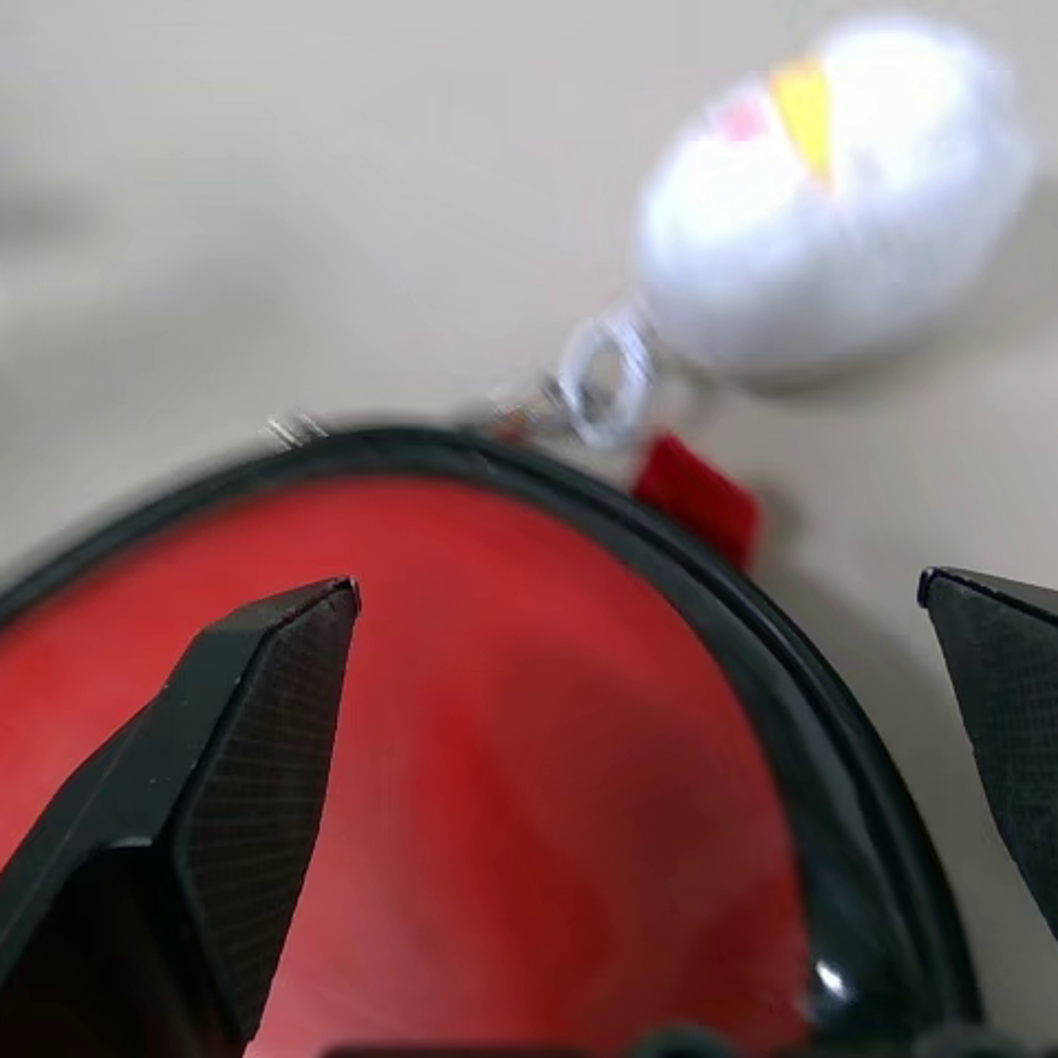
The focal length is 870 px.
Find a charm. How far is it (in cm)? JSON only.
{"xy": [821, 201], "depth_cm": 13.7}
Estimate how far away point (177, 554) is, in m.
0.16
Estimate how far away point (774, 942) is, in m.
0.10
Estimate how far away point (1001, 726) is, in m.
0.09
